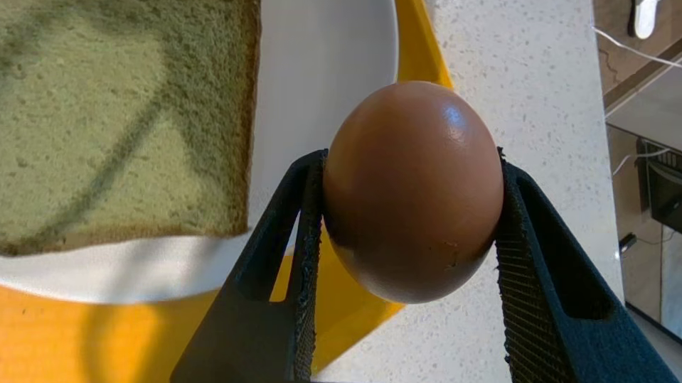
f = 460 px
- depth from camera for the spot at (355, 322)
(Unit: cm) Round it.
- 26 centimetres.
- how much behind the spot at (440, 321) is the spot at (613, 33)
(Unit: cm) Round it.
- 112 centimetres.
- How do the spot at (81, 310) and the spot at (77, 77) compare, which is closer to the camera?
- The spot at (77, 77).
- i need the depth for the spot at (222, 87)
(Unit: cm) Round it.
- 18 centimetres.
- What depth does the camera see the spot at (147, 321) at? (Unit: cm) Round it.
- 24 centimetres.
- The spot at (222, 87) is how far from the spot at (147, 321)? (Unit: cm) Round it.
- 14 centimetres.
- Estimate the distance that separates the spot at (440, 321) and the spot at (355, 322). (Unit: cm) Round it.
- 12 centimetres.
